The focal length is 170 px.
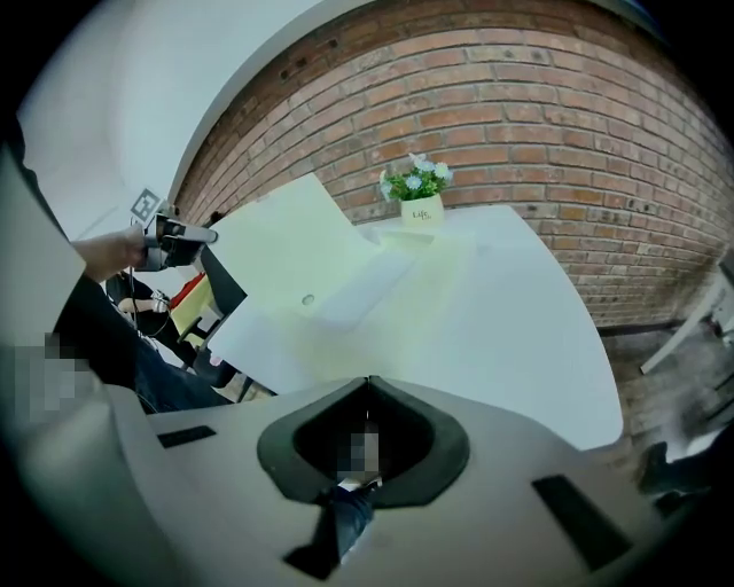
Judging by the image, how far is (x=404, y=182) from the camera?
0.394m

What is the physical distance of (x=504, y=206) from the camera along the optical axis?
421mm

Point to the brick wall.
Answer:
[551, 116]

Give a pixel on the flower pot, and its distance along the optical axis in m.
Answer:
(420,211), 0.435 m

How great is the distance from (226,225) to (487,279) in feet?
1.606

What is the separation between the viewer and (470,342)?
189 millimetres

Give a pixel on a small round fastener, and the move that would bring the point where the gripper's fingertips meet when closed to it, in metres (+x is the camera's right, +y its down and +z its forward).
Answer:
[306, 300], offset (-0.123, -0.036, 0.247)

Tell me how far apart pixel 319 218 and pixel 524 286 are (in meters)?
0.414

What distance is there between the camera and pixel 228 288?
0.931 meters

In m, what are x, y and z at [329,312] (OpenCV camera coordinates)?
(-0.073, 0.037, 0.320)

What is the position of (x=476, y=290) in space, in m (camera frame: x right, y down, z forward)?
(0.164, -0.003, 0.240)

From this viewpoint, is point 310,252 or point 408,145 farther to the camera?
point 408,145

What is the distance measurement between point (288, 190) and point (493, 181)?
1.849 feet

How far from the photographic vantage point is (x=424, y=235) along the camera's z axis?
1.029 ft

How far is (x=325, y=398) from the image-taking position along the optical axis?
0.081m

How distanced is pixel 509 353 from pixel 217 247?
0.501m

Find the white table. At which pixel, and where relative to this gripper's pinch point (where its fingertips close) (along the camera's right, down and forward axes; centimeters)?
(516, 333), offset (18.8, -0.4, 6.6)

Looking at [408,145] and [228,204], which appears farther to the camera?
[228,204]

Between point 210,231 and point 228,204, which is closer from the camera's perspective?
point 210,231

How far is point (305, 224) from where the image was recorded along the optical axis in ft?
1.159

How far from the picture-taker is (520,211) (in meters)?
0.421
